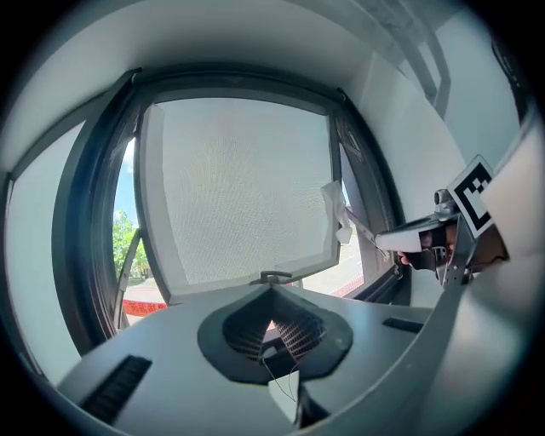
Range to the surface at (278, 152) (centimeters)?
I'd say 46.8 centimeters.
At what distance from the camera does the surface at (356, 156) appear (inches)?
About 17.9 inches from the camera.
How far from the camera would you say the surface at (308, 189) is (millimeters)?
533 millimeters or so.
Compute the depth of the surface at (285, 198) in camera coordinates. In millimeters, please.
The surface at (285, 198) sits about 501 millimeters away.
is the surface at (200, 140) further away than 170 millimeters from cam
yes
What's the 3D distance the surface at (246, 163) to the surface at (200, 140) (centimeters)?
Looks like 18.0 centimeters.
